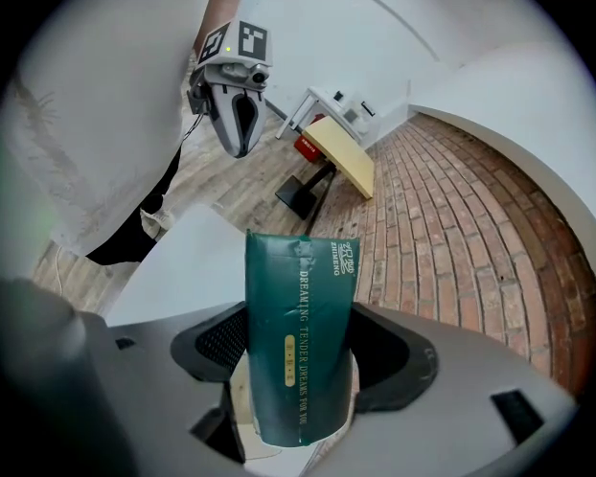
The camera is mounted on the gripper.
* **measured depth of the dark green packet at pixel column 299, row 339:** 7 centimeters.
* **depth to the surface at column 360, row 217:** 86 centimeters.
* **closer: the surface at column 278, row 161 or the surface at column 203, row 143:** The surface at column 203, row 143.
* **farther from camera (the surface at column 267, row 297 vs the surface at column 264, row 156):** The surface at column 264, row 156.
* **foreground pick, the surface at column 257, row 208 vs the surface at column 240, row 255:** The surface at column 240, row 255.
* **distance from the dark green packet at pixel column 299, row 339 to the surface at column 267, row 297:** 3 centimeters.
